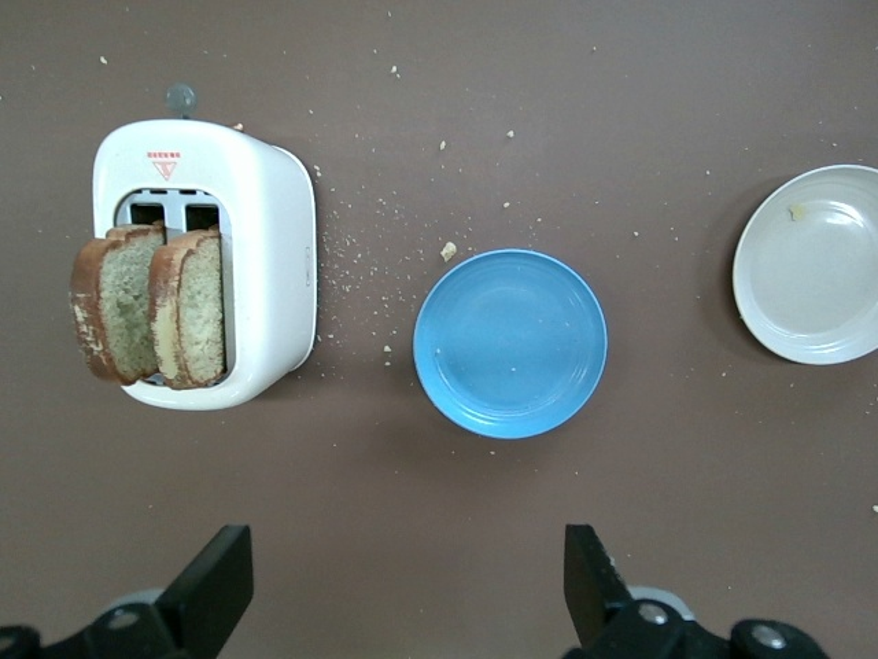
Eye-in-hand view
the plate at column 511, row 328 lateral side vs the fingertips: Right
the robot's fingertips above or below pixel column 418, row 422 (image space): Below
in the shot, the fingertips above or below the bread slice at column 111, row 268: Below
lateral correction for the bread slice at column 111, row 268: Left
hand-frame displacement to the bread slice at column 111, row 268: Left: 0.206 m, then up: 0.090 m, then forward: 0.187 m
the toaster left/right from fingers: Left: 0.171 m
